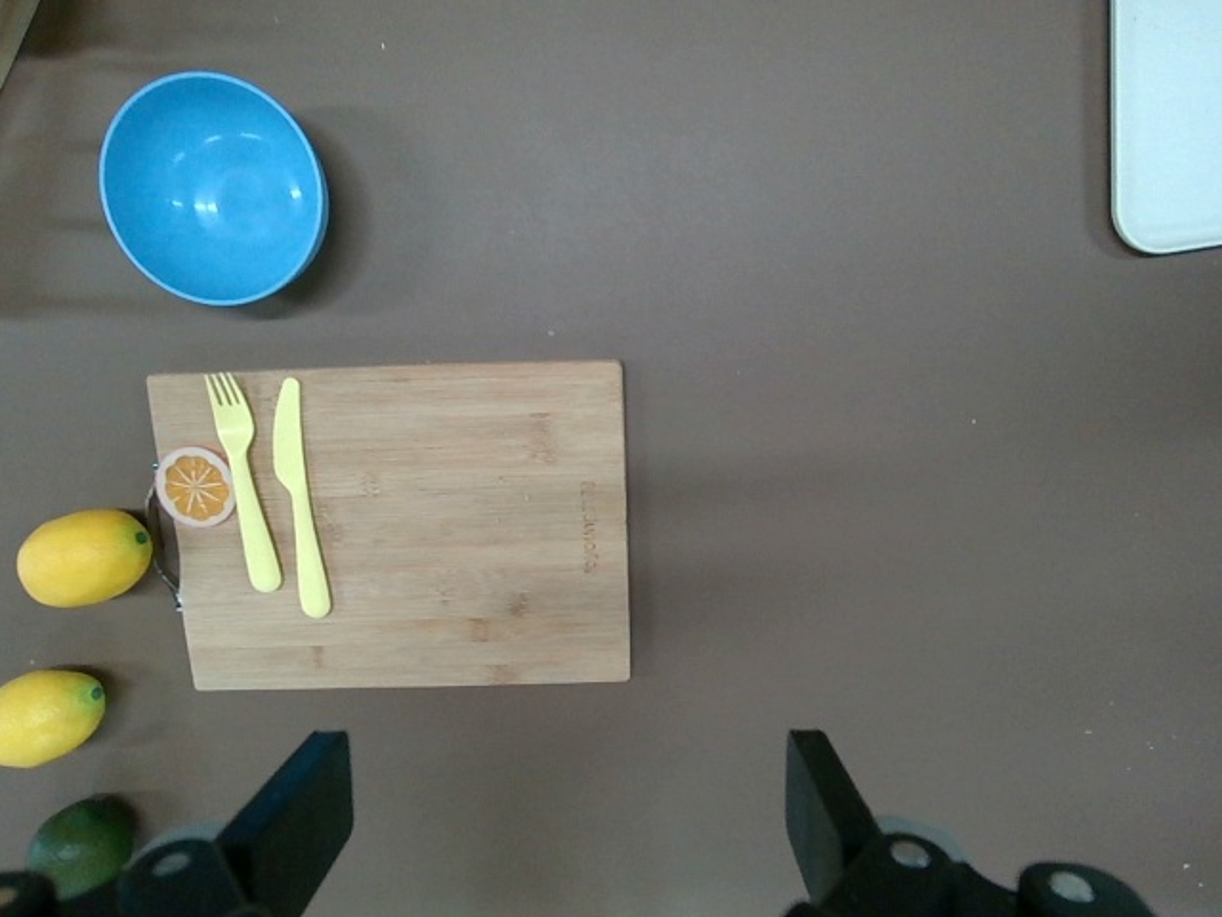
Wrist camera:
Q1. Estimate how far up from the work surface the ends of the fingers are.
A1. ~379 mm

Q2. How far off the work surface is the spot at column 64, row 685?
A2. ~32 mm

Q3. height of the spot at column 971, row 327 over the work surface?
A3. ~0 mm

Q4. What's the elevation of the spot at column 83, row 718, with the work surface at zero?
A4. ~36 mm

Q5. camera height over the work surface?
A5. ~528 mm

